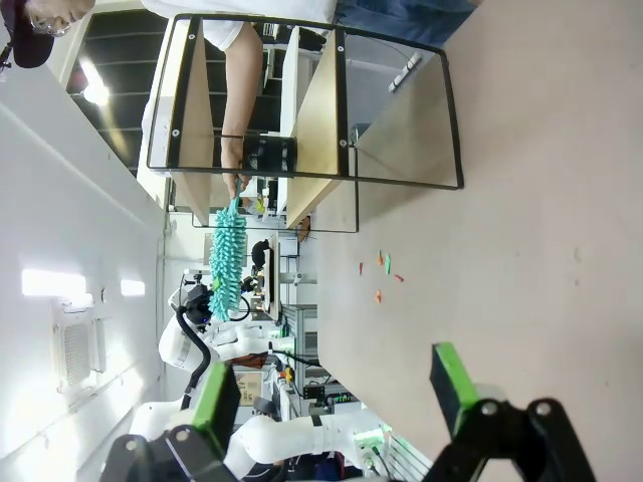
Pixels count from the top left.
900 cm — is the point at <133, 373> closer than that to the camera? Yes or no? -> yes
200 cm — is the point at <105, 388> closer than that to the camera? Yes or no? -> no
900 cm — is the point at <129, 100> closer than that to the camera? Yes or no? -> yes
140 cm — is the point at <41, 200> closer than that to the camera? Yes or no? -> no
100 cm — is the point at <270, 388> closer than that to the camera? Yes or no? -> no
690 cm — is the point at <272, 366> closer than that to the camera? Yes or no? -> yes
